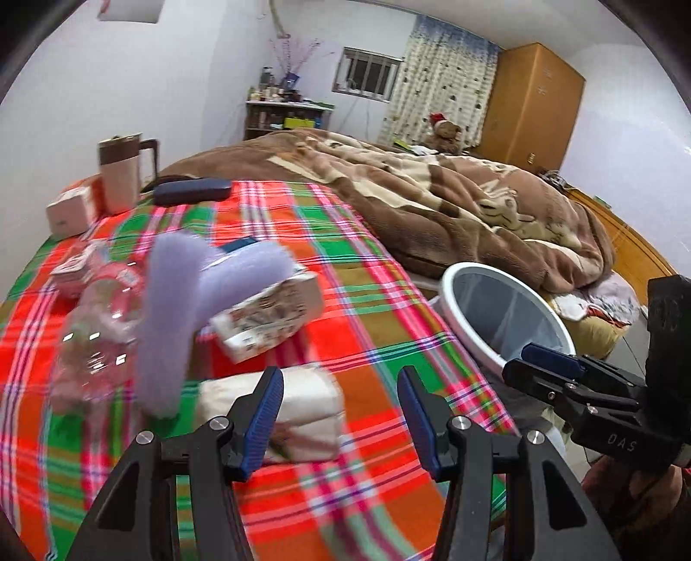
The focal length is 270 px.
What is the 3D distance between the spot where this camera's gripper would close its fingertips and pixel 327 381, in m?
0.040

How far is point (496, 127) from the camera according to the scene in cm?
167.1

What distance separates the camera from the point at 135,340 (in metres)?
0.123

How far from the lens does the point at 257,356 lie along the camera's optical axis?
7.91 inches

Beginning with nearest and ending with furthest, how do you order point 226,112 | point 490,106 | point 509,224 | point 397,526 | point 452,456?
point 452,456, point 397,526, point 509,224, point 226,112, point 490,106

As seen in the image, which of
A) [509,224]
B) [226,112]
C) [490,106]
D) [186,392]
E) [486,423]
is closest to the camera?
[186,392]

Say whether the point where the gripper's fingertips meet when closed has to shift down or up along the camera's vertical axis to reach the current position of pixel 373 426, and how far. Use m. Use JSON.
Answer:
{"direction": "down", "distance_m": 0.054}

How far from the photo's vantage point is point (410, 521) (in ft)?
0.401

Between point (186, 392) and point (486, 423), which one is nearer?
point (186, 392)

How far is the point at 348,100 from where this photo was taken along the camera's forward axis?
2037 mm

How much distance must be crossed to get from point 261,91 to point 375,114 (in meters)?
1.113

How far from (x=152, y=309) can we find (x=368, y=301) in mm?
207

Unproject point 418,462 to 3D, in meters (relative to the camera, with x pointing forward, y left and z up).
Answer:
(0.158, -0.053, -0.113)

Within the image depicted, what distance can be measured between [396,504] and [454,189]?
972 millimetres

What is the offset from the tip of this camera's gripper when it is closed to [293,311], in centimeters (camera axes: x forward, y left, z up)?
(6.0, 3.6, 2.9)

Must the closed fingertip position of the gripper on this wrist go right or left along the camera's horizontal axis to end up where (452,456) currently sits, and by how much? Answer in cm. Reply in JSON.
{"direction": "right", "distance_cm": 3.3}

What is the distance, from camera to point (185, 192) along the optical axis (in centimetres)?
37.0

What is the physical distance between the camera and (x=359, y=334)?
24.3 centimetres

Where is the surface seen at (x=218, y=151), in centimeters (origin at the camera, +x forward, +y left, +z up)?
(63.1, 36.7, 44.7)

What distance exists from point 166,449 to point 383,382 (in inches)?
6.78

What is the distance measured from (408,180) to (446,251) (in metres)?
0.397

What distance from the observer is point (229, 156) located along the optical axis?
1.968 feet

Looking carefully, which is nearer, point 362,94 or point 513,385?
point 513,385

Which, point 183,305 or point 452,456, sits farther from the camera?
point 183,305

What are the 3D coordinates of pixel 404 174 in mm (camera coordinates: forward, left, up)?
(871, -226, 470)

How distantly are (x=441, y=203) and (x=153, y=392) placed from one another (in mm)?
910

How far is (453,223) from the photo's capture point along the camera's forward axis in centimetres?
62.1
